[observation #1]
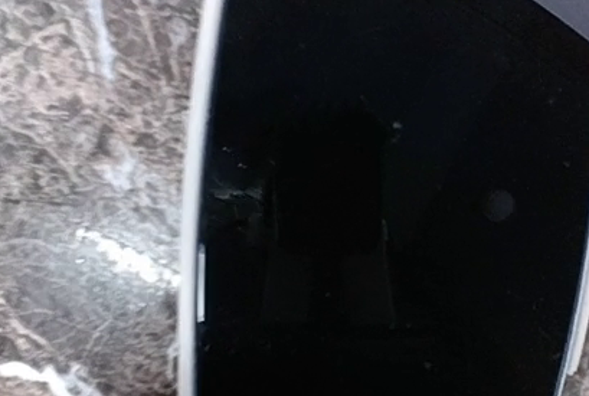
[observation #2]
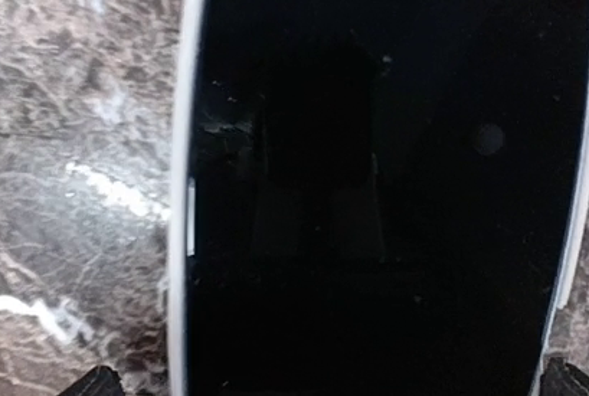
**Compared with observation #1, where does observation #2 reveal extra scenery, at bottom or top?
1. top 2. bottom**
2

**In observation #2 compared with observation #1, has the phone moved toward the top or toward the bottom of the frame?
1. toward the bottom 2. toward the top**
2

